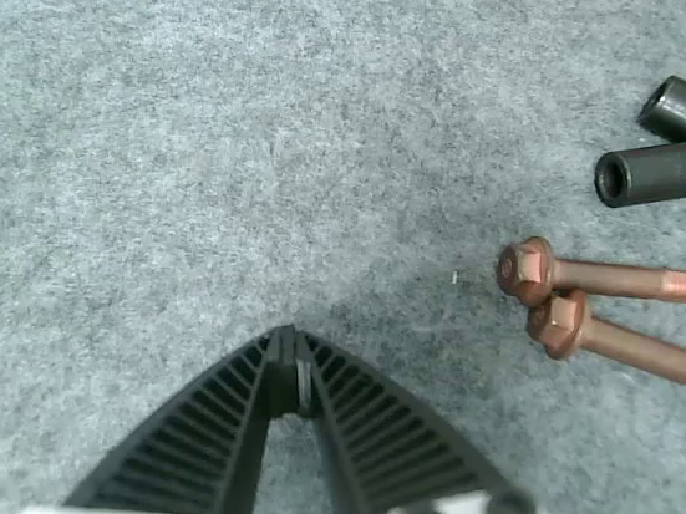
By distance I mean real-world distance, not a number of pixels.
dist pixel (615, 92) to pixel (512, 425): 12.4 centimeters
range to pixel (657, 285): 16.6 centimeters
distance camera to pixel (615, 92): 20.2 centimeters
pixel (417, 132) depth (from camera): 19.0 centimeters
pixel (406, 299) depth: 17.0 centimeters
